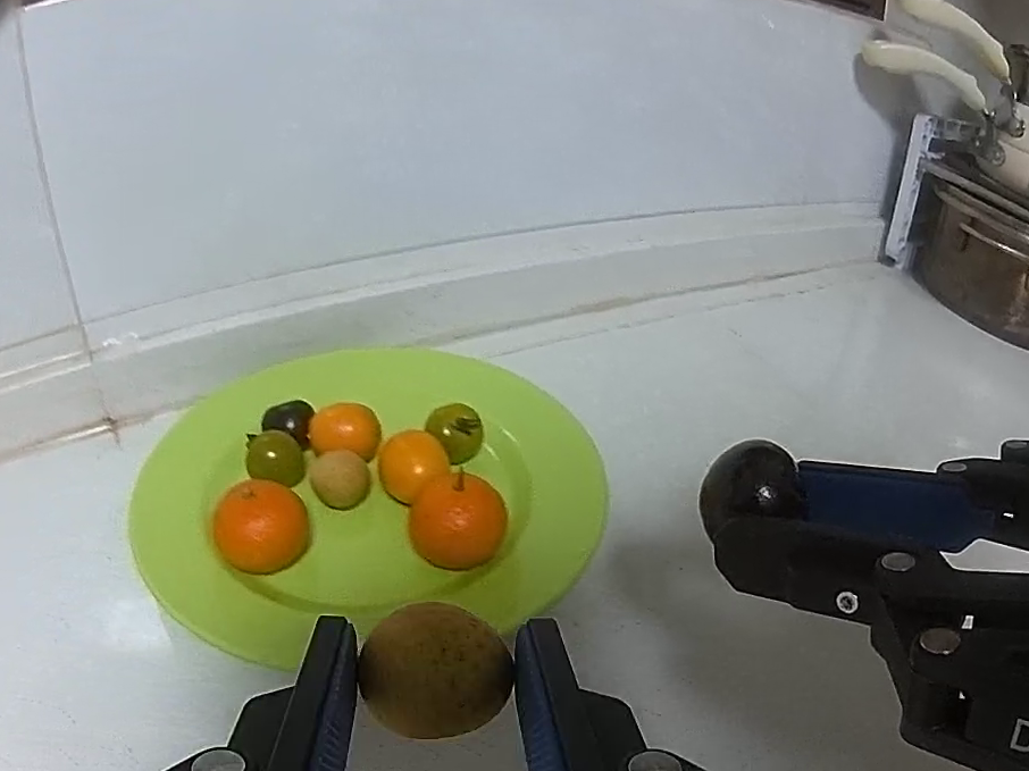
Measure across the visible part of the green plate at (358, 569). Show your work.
Real span ~ 21.6 cm
Edges: (131, 541), (601, 462)
Apparent span = sqrt((601 - 131)**2 + (541 - 462)**2) = 477 px
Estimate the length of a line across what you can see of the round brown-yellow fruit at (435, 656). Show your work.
Real span ~ 2.4 cm
Edges: (435, 603), (435, 738)
Apparent span = 738 - 603 = 135 px
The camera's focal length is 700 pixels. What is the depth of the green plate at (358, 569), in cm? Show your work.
Depth = focal length * real span / apparent span = 700 * 21.6 / 477 = 31.7 cm
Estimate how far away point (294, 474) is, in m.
0.321
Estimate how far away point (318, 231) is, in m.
0.385
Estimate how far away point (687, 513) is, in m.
0.318
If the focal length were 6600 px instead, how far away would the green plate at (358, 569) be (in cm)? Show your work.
Depth = focal length * real span / apparent span = 6600 * 21.6 / 477 = 298.9 cm
